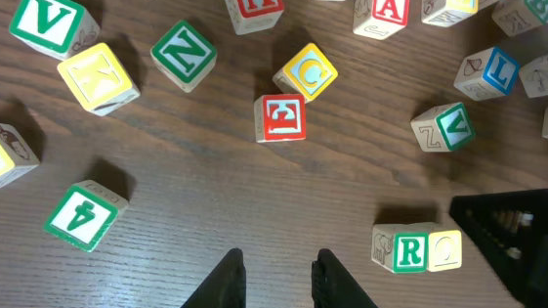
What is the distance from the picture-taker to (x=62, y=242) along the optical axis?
0.206 m

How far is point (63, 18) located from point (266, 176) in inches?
6.22

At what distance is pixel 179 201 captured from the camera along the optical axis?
0.732 feet

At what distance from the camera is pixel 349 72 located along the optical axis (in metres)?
0.254

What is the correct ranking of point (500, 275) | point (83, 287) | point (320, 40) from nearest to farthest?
point (500, 275), point (83, 287), point (320, 40)

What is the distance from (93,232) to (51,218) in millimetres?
23

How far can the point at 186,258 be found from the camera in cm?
22.5

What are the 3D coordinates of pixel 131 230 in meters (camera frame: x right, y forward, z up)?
(-0.097, 0.216, -0.052)

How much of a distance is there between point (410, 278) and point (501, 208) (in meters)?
0.105

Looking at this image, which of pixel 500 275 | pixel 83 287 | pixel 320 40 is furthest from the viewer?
pixel 320 40

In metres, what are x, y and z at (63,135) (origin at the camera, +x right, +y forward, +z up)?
(-0.137, 0.205, 0.012)

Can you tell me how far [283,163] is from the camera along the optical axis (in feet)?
0.792

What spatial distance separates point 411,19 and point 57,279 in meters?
0.331

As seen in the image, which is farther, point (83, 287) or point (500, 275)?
point (83, 287)

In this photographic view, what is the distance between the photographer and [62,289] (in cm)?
20.6

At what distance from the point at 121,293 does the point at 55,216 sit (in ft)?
0.238

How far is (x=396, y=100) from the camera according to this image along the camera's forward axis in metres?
0.265

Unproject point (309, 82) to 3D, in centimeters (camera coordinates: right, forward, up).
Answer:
(2.4, 21.4, 4.8)

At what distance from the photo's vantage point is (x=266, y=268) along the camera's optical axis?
9.40 inches

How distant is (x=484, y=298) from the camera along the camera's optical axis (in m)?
0.289

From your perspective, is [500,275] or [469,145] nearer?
[500,275]

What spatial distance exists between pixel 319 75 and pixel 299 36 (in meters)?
0.048
